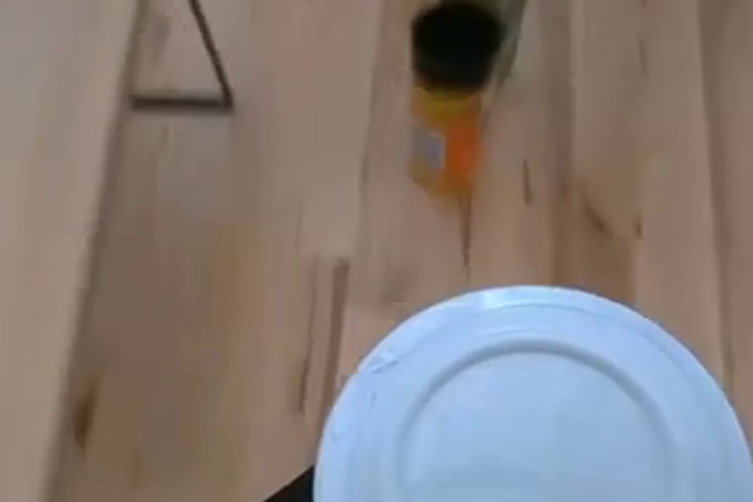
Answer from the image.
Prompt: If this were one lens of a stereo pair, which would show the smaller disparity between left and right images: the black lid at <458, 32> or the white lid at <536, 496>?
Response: the black lid

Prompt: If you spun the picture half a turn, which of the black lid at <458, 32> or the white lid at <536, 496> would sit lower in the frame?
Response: the black lid

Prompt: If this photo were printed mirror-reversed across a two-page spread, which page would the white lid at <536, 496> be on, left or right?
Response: left

